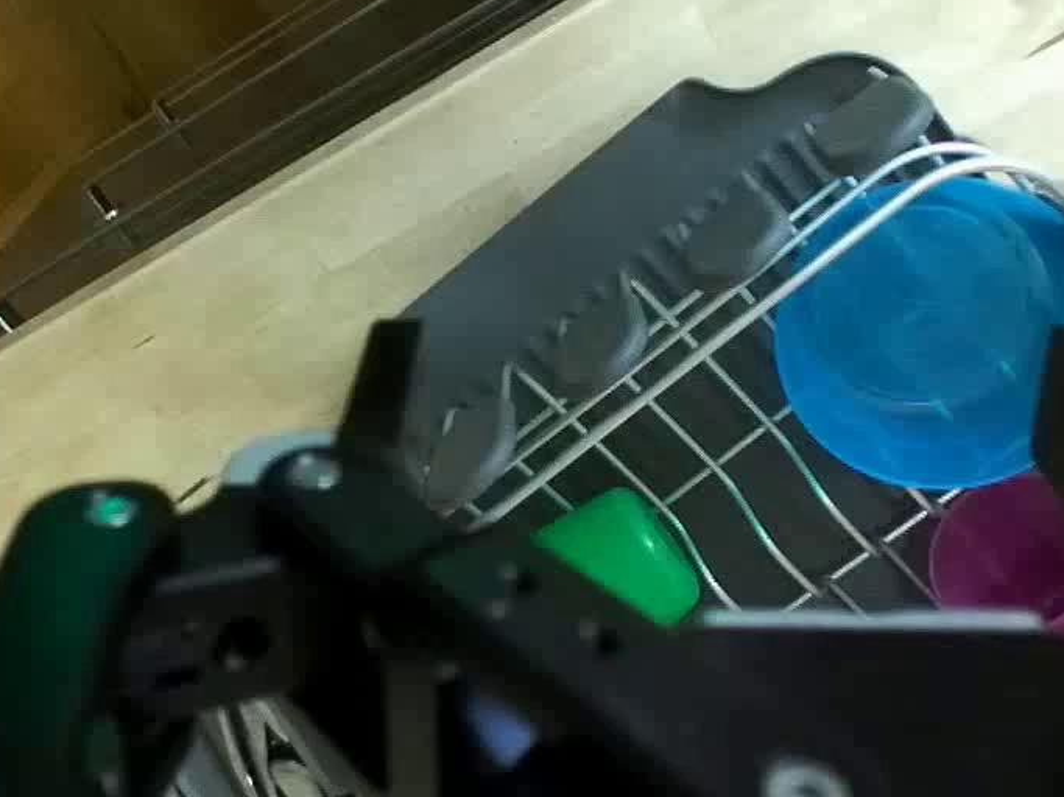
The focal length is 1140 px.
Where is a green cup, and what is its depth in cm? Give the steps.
Pixel: (620, 551)
Endpoints: (574, 509), (700, 598)
Size in the image = sqrt((700 - 574)**2 + (598 - 509)**2) = 154 px
Actual size ~ 6.2 cm
Depth = focal length * actual size / size in the image = 1140 * 6.2 / 154 = 45.9 cm
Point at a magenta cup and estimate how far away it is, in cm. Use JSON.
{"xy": [1027, 556], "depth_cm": 53.3}
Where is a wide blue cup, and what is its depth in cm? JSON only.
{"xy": [916, 323], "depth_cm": 47.2}
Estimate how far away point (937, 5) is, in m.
0.478
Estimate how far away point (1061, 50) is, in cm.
48.9
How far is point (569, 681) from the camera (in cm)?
8.1
